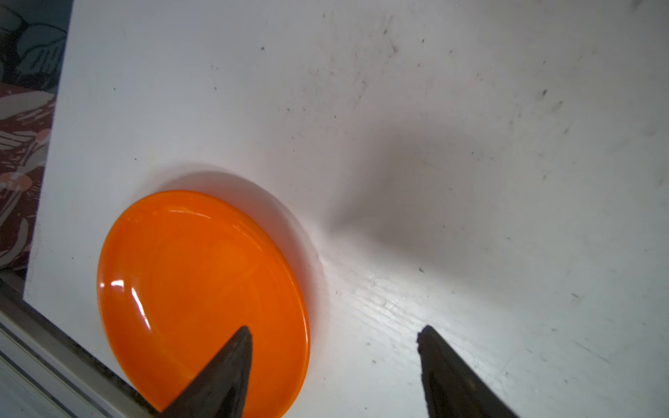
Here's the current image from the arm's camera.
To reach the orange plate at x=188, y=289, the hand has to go left.
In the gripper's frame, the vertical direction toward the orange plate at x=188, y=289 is down.
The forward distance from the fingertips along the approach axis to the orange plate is 57 mm.
